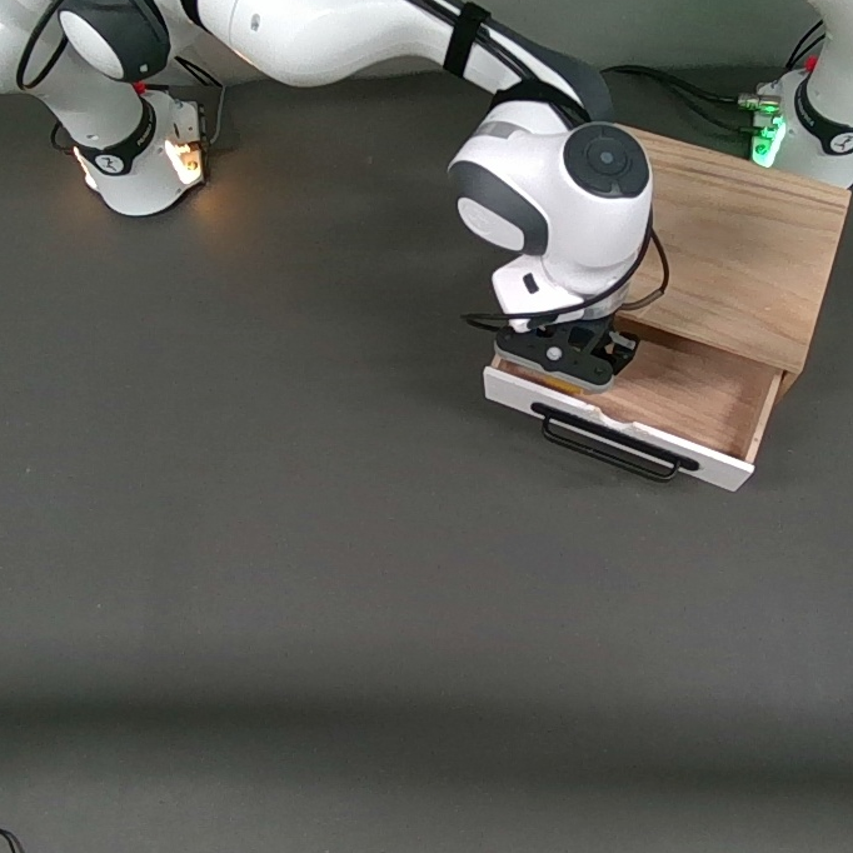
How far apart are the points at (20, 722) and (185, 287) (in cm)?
63.0
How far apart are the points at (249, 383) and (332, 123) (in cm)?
46.6
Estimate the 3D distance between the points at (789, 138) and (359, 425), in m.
0.74
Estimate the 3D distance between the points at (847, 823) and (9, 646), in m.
1.04
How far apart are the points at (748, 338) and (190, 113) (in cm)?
94.5
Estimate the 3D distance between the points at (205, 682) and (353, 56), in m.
0.74
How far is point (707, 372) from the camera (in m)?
1.00
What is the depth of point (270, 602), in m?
1.05
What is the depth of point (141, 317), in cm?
120.7
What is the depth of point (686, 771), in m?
0.96
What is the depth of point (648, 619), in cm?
102.1
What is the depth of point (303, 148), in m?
1.30
